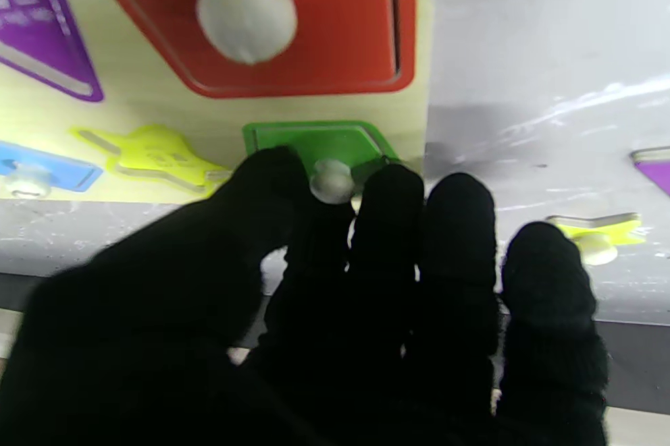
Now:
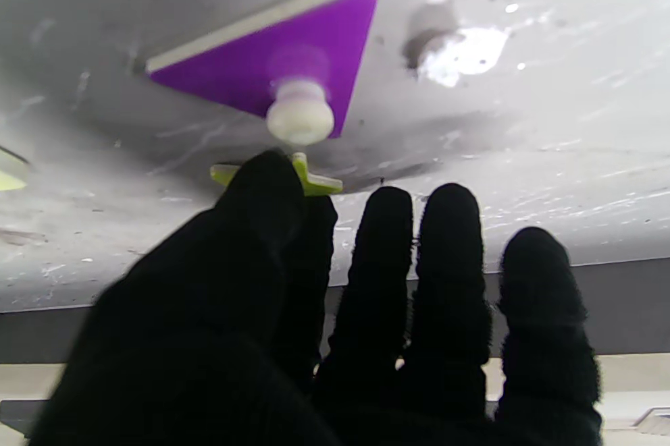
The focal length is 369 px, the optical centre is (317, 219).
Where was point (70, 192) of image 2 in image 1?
hidden
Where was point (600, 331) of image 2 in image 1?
out of view
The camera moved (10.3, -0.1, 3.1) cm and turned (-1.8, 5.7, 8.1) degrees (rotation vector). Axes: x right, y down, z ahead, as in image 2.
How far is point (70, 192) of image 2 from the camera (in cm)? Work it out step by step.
Match in image 1: hidden, so can't triangulate
Depth by eye ≈ 12.8 cm
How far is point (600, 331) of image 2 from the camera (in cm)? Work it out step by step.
Match in image 1: out of view, so can't triangulate
Depth by eye ≈ 36.5 cm
